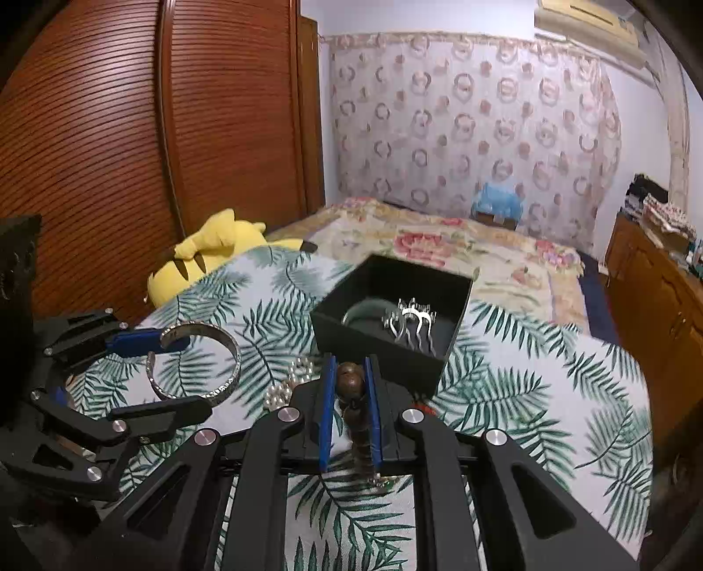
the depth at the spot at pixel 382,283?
~33.3 cm
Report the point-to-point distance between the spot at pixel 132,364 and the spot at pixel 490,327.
~45.6 cm
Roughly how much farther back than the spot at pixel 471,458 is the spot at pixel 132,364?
~19.7 cm
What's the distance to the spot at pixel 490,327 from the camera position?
~29.2 cm
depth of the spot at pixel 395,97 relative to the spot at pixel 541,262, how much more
~64.9 cm
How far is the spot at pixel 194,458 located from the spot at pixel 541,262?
~129.9 cm
